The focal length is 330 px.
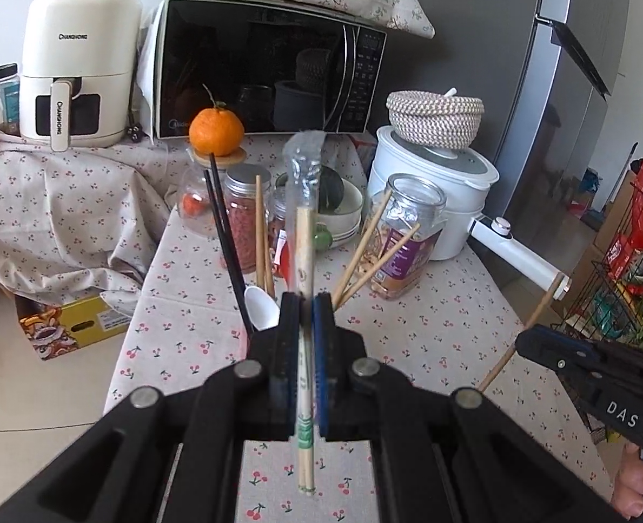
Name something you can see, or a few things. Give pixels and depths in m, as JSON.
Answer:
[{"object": "worktop", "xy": [190, 313], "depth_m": 0.388}]

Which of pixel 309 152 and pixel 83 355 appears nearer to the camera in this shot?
pixel 309 152

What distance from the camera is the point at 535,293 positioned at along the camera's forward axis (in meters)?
1.112

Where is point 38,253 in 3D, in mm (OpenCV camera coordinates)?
(-519, 5, 450)

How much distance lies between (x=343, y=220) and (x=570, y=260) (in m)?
1.772

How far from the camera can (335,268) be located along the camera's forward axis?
0.522 meters

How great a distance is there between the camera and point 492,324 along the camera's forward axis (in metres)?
0.486

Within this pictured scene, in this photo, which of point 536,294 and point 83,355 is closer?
point 83,355

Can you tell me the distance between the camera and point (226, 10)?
396 millimetres

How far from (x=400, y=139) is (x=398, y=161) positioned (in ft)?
0.222

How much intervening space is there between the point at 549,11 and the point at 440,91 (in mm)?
346

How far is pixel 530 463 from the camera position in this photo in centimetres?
4.9

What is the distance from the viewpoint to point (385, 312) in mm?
470

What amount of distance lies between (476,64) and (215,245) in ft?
2.174

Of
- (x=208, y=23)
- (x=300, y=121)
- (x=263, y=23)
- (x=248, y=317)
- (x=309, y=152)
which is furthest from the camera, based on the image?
(x=300, y=121)

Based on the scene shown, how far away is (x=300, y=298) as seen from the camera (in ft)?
0.419

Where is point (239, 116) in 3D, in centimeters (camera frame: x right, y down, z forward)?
(-14.6, -25.9, 54.4)

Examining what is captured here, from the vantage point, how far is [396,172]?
50.3 centimetres
